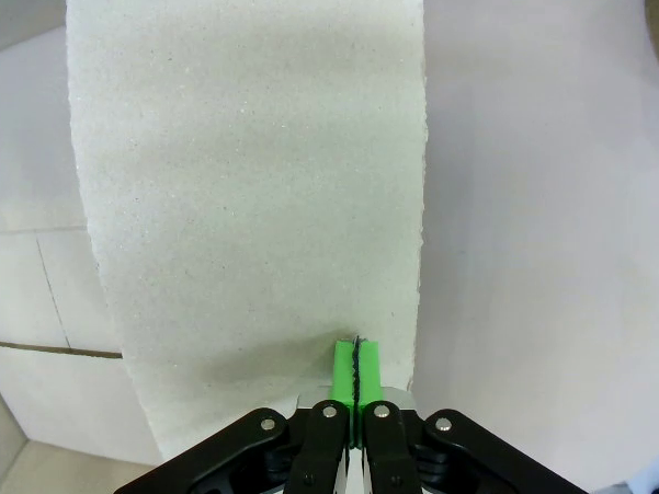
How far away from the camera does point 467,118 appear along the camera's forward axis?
7.61 inches

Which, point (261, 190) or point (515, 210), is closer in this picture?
point (261, 190)

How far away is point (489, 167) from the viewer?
7.94 inches

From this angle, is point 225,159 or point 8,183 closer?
point 225,159

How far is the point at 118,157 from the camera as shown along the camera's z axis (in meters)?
0.110

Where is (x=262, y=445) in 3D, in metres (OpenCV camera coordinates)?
(-0.017, 0.049, 0.090)

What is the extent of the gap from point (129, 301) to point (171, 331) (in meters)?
0.019

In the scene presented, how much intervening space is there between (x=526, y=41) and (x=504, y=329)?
0.575ft

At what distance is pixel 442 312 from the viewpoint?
23.1 cm

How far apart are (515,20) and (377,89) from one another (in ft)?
0.418

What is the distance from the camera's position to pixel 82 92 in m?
0.099

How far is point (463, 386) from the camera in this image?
251mm

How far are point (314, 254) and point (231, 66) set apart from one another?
0.215 feet

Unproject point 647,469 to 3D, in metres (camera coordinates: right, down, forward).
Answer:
(0.381, 0.263, 0.309)

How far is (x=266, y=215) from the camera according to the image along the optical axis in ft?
0.411

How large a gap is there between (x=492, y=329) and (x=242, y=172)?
19.0 cm

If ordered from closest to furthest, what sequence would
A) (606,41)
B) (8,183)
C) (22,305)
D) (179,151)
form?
(179,151) < (606,41) < (8,183) < (22,305)

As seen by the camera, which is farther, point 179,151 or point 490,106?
point 490,106

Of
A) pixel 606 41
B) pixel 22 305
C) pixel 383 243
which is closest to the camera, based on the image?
pixel 383 243

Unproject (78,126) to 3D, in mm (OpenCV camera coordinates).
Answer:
(-78, -38, 103)

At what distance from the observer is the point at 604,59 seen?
17.7 cm

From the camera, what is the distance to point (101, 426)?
0.881ft

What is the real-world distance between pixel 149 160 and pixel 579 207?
22.8cm
